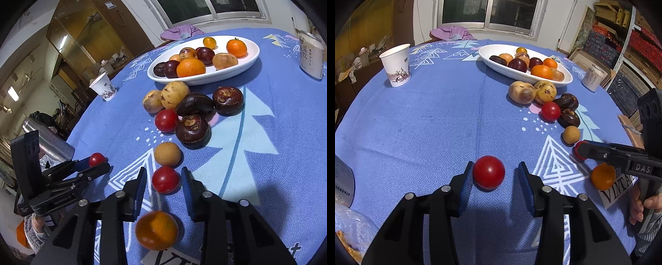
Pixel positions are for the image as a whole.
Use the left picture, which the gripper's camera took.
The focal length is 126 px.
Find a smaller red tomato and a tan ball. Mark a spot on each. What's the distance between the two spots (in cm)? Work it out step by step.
Smaller red tomato: at (165, 179), depth: about 11.2 cm
Tan ball: at (166, 154), depth: about 12.8 cm
Offset across the image: about 2.2 cm
Depth offset = 12.8 - 11.2 = 1.6 cm
Straight-line distance = sqrt(offset across the image^2 + depth offset^2) = sqrt(2.2^2 + 1.6^2) = 2.7 cm
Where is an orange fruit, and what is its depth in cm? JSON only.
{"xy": [157, 230], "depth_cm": 7.8}
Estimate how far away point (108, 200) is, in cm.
6.8
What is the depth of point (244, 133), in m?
0.120
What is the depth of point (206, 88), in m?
0.187
